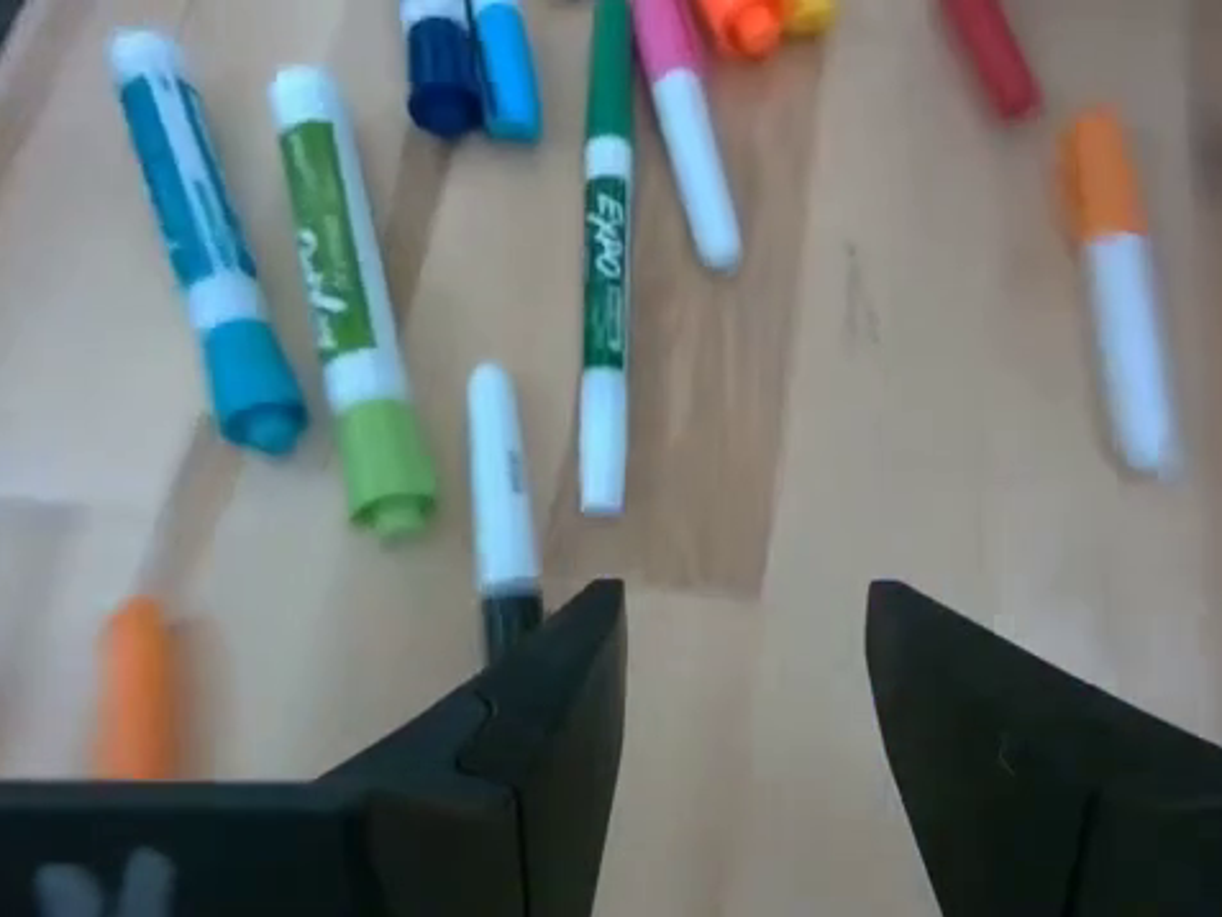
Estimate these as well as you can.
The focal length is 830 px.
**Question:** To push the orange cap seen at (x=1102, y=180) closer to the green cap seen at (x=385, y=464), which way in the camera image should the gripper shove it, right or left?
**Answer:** left

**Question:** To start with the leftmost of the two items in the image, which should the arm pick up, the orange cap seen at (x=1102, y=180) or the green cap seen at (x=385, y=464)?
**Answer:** the green cap

